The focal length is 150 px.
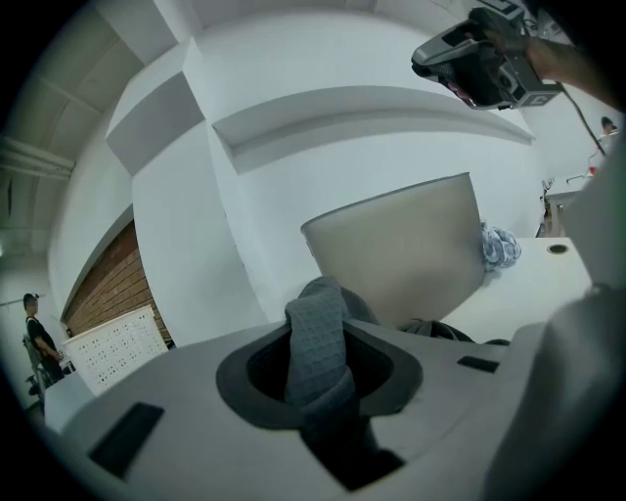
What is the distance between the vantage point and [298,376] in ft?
0.236

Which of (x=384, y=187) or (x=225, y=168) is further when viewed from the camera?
(x=384, y=187)

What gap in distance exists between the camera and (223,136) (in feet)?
1.419

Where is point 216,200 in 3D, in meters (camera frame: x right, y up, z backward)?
(-0.256, 0.127, -0.336)

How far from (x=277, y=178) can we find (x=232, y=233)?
308 millimetres

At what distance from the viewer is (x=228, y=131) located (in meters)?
0.423

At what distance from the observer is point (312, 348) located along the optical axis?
0.079 m

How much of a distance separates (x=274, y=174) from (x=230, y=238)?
0.330m

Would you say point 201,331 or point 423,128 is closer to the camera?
point 201,331

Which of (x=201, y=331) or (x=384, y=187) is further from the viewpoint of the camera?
(x=384, y=187)

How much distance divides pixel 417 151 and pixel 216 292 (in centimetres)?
100.0

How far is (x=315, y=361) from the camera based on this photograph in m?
0.076

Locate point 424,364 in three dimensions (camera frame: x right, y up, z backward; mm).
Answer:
(46, -48, -43)

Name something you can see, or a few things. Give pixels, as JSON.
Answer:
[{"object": "patterned cloth", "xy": [499, 246]}, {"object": "worktop", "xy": [532, 288]}, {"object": "basket", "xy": [400, 244]}]

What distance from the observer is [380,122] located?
550mm

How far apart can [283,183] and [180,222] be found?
375 mm

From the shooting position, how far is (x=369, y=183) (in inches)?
21.72

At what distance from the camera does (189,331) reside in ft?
1.121
